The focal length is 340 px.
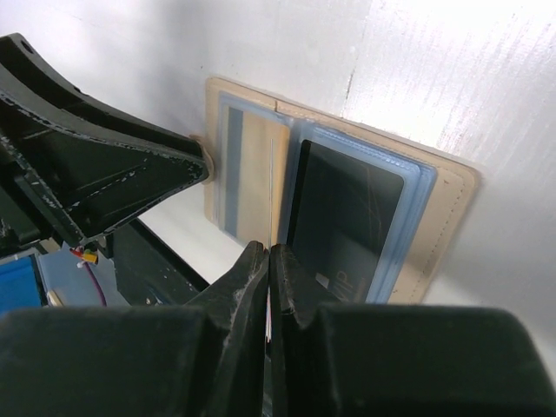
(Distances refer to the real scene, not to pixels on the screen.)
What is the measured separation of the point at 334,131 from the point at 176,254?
221 millimetres

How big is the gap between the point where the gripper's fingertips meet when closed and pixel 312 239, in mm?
45

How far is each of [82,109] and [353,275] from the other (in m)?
0.176

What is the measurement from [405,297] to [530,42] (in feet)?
0.376

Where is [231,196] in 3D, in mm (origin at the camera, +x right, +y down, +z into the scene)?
(-29, -6, 227)

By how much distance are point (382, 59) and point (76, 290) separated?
669 millimetres

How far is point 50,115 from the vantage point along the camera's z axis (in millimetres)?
158

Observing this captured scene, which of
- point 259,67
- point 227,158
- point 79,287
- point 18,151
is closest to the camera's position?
point 18,151

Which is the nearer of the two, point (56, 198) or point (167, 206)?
point (56, 198)

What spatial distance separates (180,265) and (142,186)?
0.141 m

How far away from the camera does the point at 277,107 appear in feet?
0.602

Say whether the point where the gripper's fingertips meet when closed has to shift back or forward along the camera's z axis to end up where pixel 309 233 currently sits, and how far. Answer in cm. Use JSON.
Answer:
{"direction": "forward", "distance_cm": 3.9}

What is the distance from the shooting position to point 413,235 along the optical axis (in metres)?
0.152

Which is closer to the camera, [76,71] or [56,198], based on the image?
[56,198]

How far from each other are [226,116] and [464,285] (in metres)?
0.156

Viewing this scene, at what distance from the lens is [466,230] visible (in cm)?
13.8

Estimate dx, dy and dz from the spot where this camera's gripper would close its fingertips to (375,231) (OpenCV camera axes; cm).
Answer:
(5.0, -0.7, 1.1)

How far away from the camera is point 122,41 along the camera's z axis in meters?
0.265

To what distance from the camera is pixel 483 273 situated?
139 millimetres

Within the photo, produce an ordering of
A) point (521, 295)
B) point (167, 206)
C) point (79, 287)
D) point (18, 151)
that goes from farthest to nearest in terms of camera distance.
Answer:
point (79, 287), point (167, 206), point (18, 151), point (521, 295)

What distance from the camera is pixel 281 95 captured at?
0.180 metres

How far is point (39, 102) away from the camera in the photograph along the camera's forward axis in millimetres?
158

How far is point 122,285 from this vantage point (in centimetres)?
44.3

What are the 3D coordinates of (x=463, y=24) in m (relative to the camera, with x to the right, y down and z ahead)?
(0.066, -0.064, 0.118)

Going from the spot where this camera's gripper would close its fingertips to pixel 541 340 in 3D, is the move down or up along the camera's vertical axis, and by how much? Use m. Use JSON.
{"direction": "down", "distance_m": 0.034}

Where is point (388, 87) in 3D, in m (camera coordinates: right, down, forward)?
(0.047, -0.050, 0.142)
